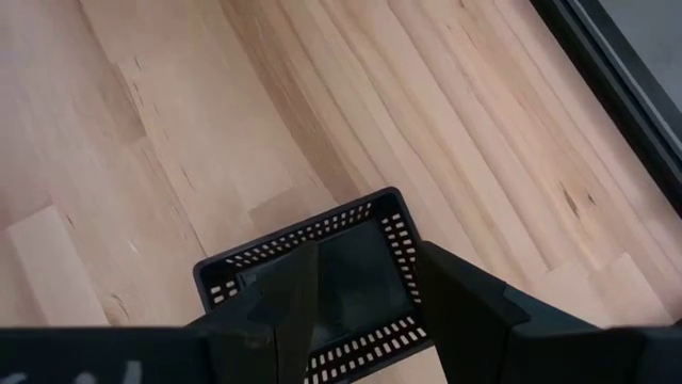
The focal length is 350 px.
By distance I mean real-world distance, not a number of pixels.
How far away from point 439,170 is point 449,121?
0.159ft

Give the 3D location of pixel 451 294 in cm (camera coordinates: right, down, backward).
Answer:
(2.7, 2.4, -8.3)

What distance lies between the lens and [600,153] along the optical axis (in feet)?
1.060

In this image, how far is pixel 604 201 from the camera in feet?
1.036

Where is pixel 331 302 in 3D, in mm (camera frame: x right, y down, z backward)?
(-4, 89, -286)

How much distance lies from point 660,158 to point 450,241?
0.213 metres

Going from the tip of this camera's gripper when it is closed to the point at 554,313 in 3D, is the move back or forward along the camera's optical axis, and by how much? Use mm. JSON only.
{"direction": "back", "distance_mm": 47}

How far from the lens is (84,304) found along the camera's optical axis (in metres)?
0.277

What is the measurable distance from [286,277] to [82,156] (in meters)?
0.307

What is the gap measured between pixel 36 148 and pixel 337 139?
26.1 centimetres

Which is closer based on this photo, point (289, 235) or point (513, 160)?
point (289, 235)

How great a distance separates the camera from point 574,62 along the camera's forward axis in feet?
1.097

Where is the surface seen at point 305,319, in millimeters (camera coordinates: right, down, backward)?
(-8, 30, -82)

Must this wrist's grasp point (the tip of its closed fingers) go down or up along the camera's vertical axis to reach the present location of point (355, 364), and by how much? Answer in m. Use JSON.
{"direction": "down", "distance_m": 0.102}

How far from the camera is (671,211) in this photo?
0.318 metres

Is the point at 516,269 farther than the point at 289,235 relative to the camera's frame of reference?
Yes

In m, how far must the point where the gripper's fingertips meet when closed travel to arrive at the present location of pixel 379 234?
0.190

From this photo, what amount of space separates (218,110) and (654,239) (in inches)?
16.34

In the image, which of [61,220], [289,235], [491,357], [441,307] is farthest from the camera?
[61,220]

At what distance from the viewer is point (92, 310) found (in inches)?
10.87

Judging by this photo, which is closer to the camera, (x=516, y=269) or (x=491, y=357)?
(x=491, y=357)

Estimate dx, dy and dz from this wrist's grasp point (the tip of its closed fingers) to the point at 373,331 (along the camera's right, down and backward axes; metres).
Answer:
(0.019, 0.093, -0.172)

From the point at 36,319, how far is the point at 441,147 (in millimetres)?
368

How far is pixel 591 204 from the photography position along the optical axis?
1.032 ft

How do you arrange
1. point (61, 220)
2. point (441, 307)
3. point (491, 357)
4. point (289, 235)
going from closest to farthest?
point (491, 357), point (441, 307), point (289, 235), point (61, 220)

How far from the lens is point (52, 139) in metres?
0.296

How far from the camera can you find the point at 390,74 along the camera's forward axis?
0.324 metres
